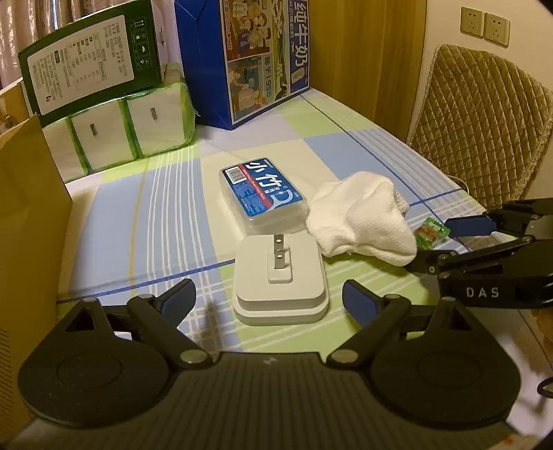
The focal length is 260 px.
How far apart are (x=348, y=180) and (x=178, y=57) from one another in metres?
0.34

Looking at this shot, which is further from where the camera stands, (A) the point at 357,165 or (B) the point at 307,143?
(B) the point at 307,143

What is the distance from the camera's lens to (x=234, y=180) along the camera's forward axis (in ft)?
0.74

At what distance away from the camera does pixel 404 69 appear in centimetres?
64.5

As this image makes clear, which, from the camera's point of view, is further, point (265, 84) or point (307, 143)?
point (265, 84)

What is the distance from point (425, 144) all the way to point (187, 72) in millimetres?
709

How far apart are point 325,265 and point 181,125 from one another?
0.27 m

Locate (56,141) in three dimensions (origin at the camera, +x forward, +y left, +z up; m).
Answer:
(0.254, 0.297, 0.107)

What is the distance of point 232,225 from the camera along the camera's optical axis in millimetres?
230

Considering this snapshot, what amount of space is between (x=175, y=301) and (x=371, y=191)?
14.8 centimetres

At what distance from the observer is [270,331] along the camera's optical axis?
0.516 ft

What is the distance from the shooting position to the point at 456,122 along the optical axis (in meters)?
0.55

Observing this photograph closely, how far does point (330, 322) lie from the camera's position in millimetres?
160

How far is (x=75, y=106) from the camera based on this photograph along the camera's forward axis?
0.24m

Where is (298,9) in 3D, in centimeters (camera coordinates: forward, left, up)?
(38.2, -5.7, 41.2)

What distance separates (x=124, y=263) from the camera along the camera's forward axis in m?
0.20

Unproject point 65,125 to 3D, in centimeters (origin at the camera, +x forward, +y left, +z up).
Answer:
(24.8, 27.5, 12.6)

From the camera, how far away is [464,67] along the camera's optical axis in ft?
1.51

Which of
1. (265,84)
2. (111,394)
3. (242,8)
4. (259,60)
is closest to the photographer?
(111,394)

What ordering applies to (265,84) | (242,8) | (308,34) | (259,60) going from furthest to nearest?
(308,34) → (265,84) → (259,60) → (242,8)

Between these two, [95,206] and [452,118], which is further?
[452,118]

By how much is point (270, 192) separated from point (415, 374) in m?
0.18

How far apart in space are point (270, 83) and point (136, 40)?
0.817 feet
